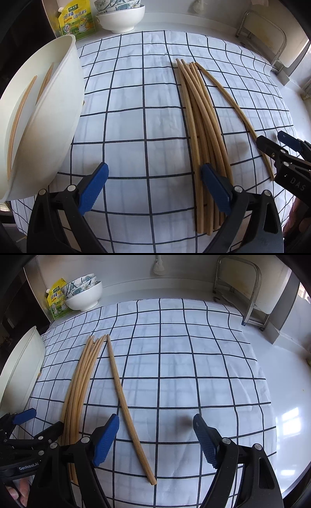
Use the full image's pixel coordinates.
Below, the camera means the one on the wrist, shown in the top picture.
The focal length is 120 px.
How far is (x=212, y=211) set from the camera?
93 millimetres

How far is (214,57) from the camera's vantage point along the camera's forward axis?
0.620 feet

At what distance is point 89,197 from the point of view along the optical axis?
6.8 centimetres

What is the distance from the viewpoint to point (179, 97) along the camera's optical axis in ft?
0.480

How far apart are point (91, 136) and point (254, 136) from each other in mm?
216

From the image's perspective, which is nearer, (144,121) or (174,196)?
(174,196)

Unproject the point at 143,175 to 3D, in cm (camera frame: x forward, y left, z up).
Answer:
(11.1, 1.2, -4.4)

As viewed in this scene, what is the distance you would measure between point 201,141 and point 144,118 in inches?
2.67

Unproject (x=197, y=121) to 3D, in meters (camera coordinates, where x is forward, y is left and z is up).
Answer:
(0.131, -0.048, 0.010)

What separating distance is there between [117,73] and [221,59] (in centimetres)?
20.9

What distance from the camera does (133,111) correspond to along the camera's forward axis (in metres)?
0.137

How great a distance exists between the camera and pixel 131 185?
0.351 ft

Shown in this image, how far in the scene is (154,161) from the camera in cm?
11.7

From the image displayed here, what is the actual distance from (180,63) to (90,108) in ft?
0.492

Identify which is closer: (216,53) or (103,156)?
(103,156)

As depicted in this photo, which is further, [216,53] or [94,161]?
[216,53]

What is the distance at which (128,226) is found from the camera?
90 mm

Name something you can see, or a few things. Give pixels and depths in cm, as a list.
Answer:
- white tray (58, 108): 7.6 cm
- checked cloth (126, 126): 13.0 cm
